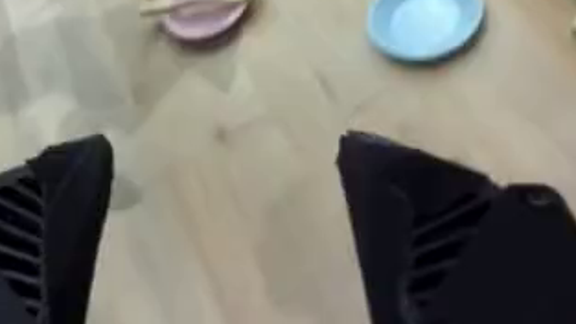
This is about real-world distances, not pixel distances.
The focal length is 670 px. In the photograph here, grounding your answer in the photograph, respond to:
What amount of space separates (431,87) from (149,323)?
0.796 feet

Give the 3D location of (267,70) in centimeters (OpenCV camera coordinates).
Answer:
(-1.6, -7.0, 51.2)

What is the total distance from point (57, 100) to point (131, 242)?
17.4 centimetres

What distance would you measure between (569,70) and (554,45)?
22 mm

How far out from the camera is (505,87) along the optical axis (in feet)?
1.447

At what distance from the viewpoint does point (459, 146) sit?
16.99 inches

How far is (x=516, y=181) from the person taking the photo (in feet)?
1.343

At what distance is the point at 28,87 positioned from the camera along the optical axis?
0.599m

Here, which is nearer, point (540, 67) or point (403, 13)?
point (540, 67)

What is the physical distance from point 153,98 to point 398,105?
20.0cm

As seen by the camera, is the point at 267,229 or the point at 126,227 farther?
the point at 126,227

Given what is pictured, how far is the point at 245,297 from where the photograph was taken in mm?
431

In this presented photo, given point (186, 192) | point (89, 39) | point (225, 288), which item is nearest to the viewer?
point (225, 288)

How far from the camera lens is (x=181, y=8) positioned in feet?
1.844

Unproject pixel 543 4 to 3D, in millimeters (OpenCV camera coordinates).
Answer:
(169, -106, 460)

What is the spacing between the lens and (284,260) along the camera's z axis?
0.434m

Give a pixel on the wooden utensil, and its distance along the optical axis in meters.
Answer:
(199, 0), 0.557 meters

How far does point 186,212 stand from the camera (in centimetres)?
47.5
